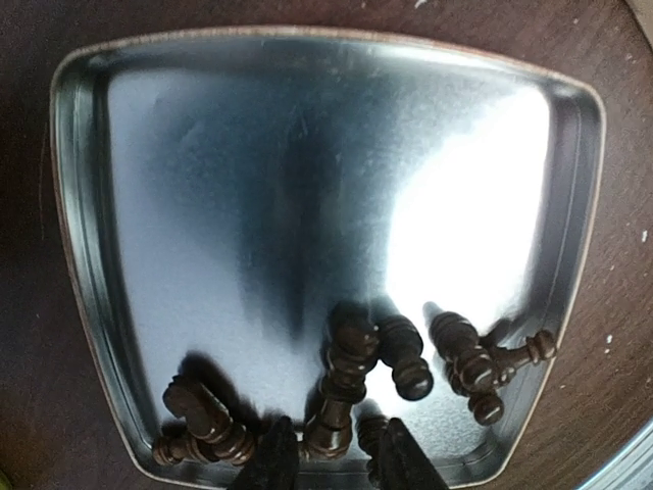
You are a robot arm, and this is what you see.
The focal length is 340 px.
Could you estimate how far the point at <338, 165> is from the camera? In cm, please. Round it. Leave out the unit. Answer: 10
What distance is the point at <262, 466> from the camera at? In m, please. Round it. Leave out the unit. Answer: 0.07
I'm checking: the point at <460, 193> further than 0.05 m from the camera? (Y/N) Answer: Y
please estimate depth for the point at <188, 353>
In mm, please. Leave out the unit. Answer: 113
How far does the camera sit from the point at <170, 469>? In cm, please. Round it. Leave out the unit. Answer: 12
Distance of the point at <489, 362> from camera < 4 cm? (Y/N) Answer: N
